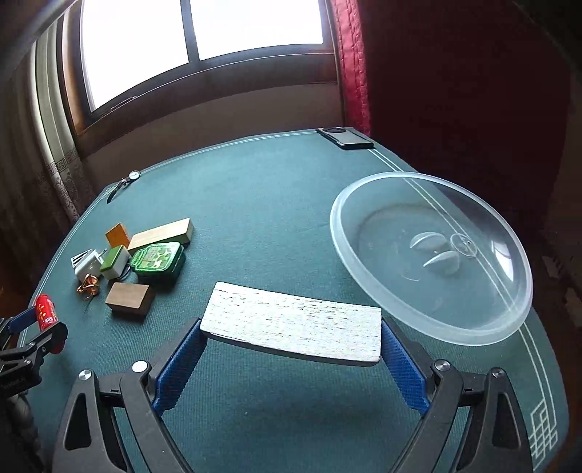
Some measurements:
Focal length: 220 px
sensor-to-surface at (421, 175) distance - 0.25 m
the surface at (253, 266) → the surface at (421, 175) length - 0.24 m
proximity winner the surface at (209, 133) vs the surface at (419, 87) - The surface at (419, 87)
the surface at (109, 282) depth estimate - 0.21 m
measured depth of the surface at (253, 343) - 0.10 m
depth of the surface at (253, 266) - 0.21 m
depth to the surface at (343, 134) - 0.46 m
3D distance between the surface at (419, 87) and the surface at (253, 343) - 0.63 m
